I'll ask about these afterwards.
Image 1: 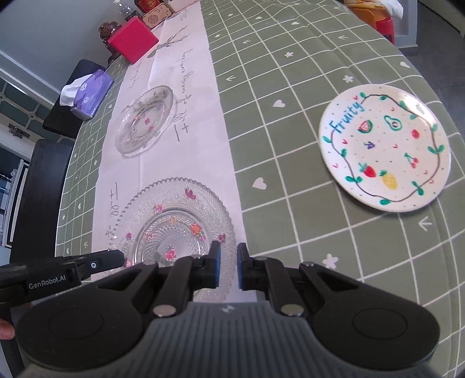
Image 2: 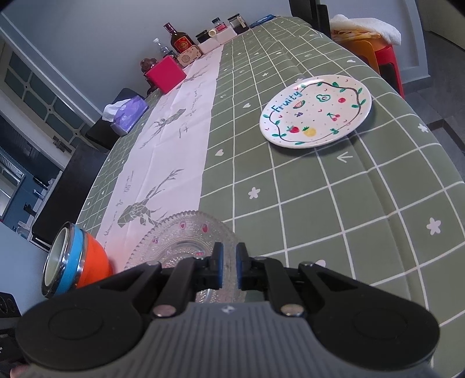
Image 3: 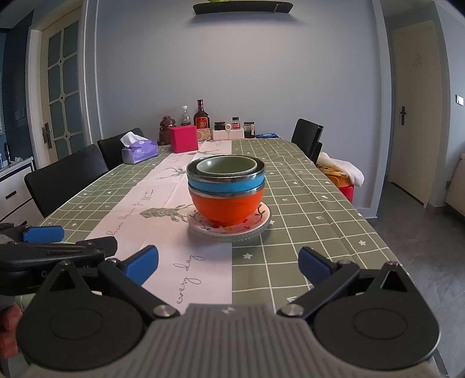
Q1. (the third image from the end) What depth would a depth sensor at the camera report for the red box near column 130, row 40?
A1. Looking through the camera, the red box near column 130, row 40 is about 49.4 cm away.

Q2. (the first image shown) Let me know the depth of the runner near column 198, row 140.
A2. The camera sees the runner near column 198, row 140 at a depth of 28.8 cm.

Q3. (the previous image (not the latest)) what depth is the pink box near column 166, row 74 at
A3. The distance from the camera to the pink box near column 166, row 74 is 72.9 cm.

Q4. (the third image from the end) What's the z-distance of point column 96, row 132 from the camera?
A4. Seen from the camera, point column 96, row 132 lies at a depth of 48.4 cm.

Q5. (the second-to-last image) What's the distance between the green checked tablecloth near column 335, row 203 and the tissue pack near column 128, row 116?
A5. As the crow flies, the green checked tablecloth near column 335, row 203 to the tissue pack near column 128, row 116 is 80.9 cm.

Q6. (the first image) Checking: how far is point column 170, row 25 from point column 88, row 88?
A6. distance from point column 170, row 25 to point column 88, row 88 is roughly 35.9 cm

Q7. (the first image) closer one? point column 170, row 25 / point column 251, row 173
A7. The nearer to the camera, of point column 170, row 25 and point column 251, row 173, is point column 251, row 173.

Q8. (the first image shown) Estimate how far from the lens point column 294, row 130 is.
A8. Point column 294, row 130 has a depth from the camera of 22.9 cm.

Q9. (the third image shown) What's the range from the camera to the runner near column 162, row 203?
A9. The depth of the runner near column 162, row 203 is 50.3 cm.

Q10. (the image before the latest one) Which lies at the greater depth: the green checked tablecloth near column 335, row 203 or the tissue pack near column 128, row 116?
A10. Between the green checked tablecloth near column 335, row 203 and the tissue pack near column 128, row 116, the object deeper in the scene is the tissue pack.

